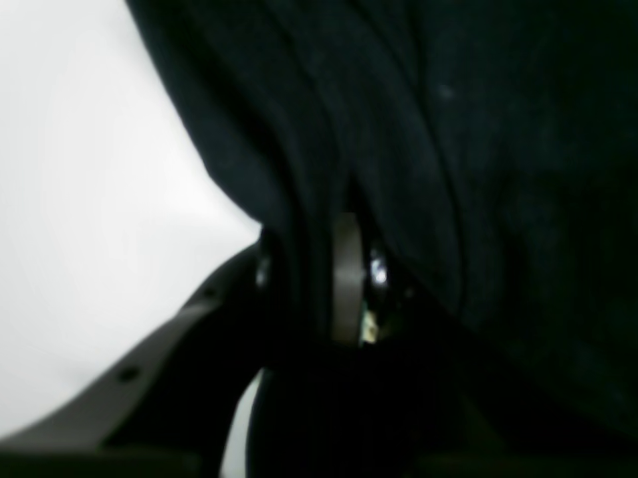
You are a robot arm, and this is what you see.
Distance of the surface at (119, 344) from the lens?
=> I'd estimate 19.2 cm.
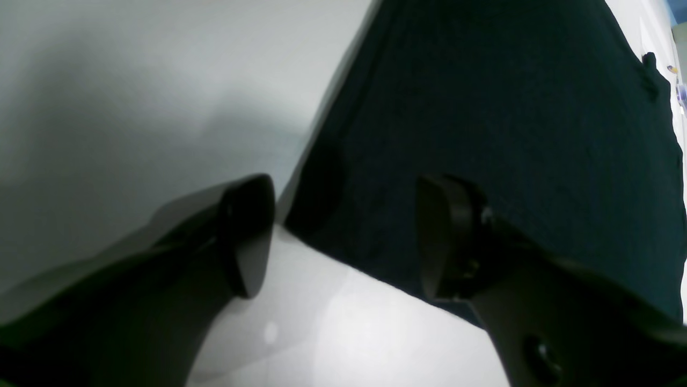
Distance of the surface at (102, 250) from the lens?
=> I'd estimate 8.9 cm.
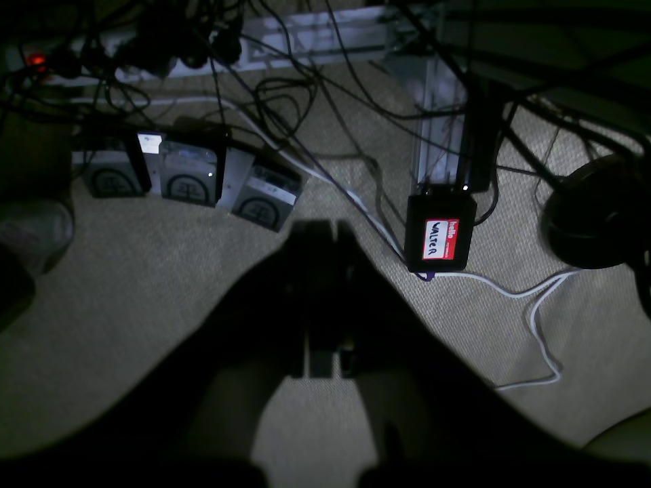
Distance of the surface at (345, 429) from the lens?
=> I'd estimate 84.8 cm.
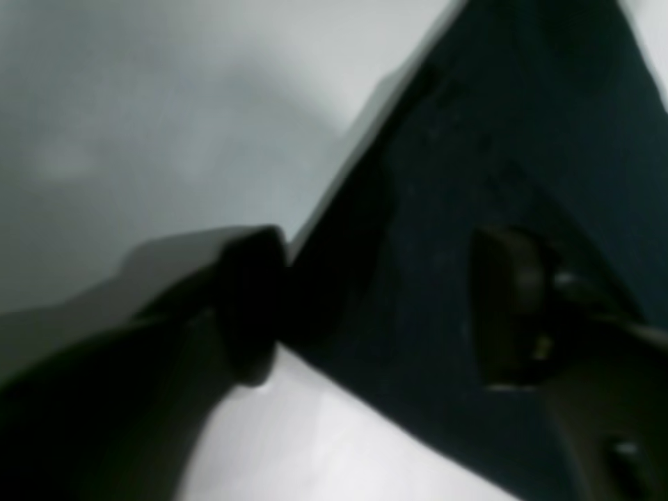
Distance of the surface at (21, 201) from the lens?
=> I'd estimate 9.8 cm.
